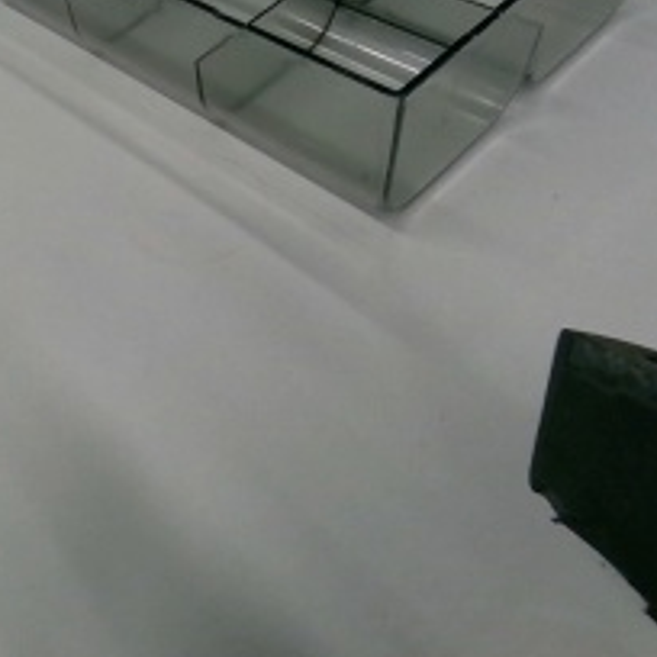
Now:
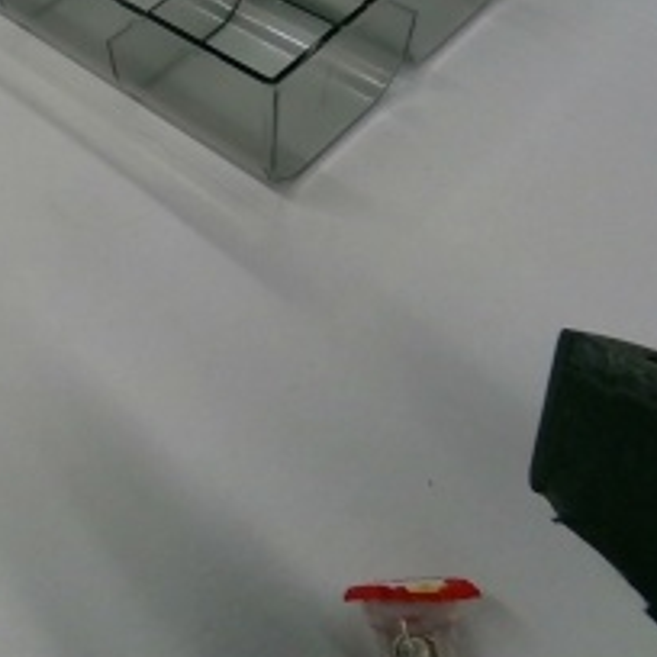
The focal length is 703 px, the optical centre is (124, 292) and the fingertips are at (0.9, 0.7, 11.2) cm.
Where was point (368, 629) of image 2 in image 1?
out of view
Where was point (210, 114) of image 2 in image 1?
[312, 137]
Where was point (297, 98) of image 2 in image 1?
[421, 115]
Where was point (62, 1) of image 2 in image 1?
[144, 22]
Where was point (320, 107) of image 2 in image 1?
[440, 127]
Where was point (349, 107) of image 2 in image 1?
[465, 130]
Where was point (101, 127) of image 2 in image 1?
[181, 155]
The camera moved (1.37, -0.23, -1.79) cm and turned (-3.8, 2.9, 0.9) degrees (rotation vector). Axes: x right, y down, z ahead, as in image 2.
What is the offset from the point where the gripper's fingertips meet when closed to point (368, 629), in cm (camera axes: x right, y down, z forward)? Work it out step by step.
In image 1: out of view, so can't triangulate
Depth ≈ 13.8 cm
Right of the camera = (x − centre x) × depth / focal length = (368 − 124) × 13.8 / 703 = 4.8 cm
Down from the camera = (y − centre y) × depth / focal length = (629 − 292) × 13.8 / 703 = 6.6 cm
From the fingertips = (right, down, depth) − fingertips = (4.8, 6.6, 13.8) − (0.9, 0.7, 11.2) = (3.9, 5.9, 2.6) cm
Would closing now pinch that exact spot? no
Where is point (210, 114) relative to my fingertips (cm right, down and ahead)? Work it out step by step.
In image 1: (312, 137)
Lens distortion: small
Without the rotation = (312, 137) rotated by (3.8, -2.9, -0.9) degrees = (274, 87)
Shift in x = 274 − 210 = 64 px
Pixels from centre = 274 − 124 = 150 px
Depth = (focal length × move right − pixels from centre × move ahead) / shift = (703 × 1.37 − 150 × (-1.79)) / 64 = (963.11 − (-268.5)) / 64 = 1231.61 / 64 = 19.2 cm
Right of the camera = (x − centre x) × depth / focal length = (210 − 124) × 19.2 / 703 = 2.3 cm
Down from the camera = (y − centre y) × depth / focal length = (114 − 292) × 19.2 / 703 = -4.9 cm
From the fingertips = (right, down, depth) − fingertips = (2.3, -4.9, 19.2) − (0.9, 0.7, 11.2) = (1.4, -5.6, 8.0) cm
Would closing now pinch that exact spot? no
